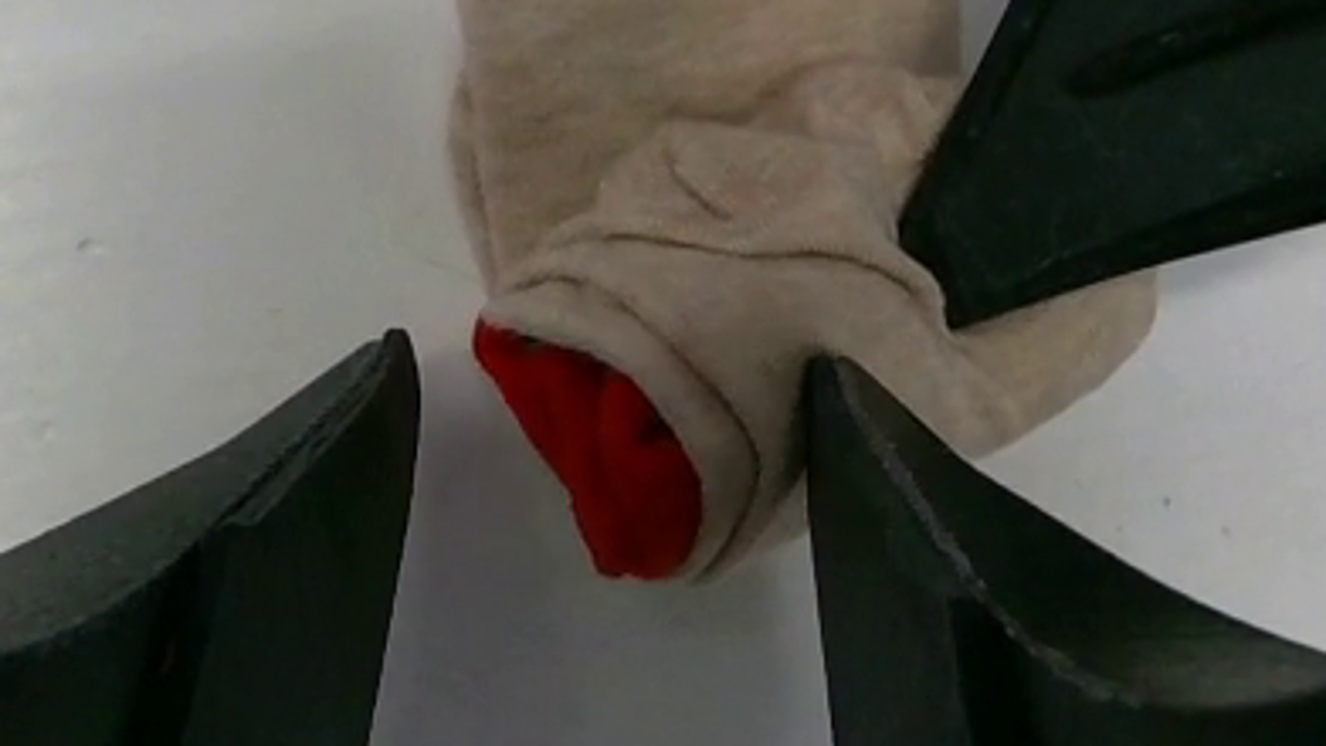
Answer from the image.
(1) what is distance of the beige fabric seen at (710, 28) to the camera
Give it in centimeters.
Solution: 17.4
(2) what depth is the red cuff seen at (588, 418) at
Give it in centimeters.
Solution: 15.6
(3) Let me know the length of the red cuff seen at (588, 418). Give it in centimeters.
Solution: 3.1
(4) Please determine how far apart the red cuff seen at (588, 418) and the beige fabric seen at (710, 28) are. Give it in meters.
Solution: 0.054
